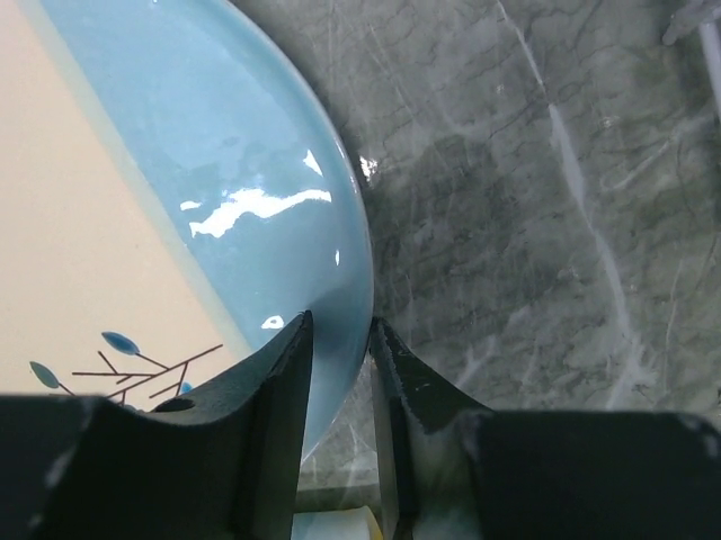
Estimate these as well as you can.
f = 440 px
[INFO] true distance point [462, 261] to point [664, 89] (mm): 79
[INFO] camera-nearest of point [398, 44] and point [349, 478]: point [398, 44]
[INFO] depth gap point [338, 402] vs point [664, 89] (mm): 34
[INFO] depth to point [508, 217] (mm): 145
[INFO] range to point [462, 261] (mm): 150
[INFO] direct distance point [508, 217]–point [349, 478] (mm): 120
